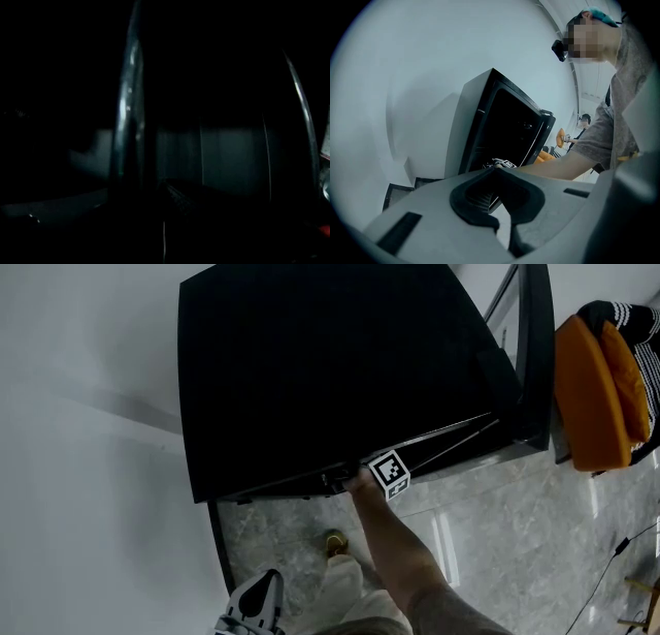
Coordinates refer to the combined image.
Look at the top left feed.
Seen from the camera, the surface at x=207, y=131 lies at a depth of 0.269 m.
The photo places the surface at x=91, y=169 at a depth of 0.261 m.
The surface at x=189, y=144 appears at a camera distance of 0.267 m.
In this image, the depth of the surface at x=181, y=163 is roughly 0.259 m.
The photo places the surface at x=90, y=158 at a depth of 0.263 m.
